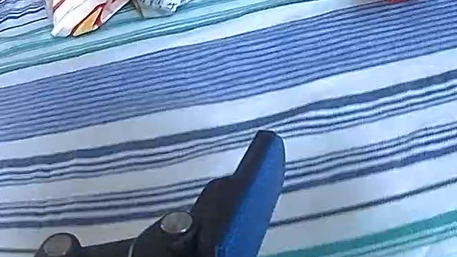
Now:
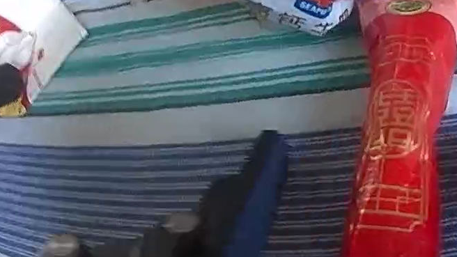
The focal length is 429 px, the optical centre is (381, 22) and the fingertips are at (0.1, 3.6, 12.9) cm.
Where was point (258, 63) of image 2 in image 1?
[133, 28]
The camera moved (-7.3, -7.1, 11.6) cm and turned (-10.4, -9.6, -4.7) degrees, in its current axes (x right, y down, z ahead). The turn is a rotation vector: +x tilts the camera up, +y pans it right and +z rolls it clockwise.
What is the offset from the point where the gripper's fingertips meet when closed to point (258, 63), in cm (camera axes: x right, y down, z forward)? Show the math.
In image 1: (133, 28)
Lens distortion: large, but it has little effect on this depth
Corrected for the turn = (133, 28) rotated by (10.4, 9.6, 4.7) degrees = (221, -65)
Disparity in y = -65 − 63 = -128 px
Pixels from centre = -65 − 22 = -87 px
Depth = (focal length × move down − pixels from centre × move ahead) ÷ disparity = (429 × (-7.1) − (-87) × 11.6) ÷ (-128) = (-3045.9 − (-1009.2)) ÷ (-128) = -2036.7 ÷ (-128) = 15.9 cm
Right of the camera = (x − centre x) × depth ÷ focal length = (258 − 381) × 15.9 ÷ 429 = -4.6 cm
Down from the camera = (y − centre y) × depth ÷ focal length = (63 − 22) × 15.9 ÷ 429 = 1.5 cm
Offset = (right, down, depth) − fingertips = (-4.6, 1.5, 15.9) − (0.1, 3.6, 12.9) = (-4.7, -2.1, 3.0) cm
Between the fingers? no
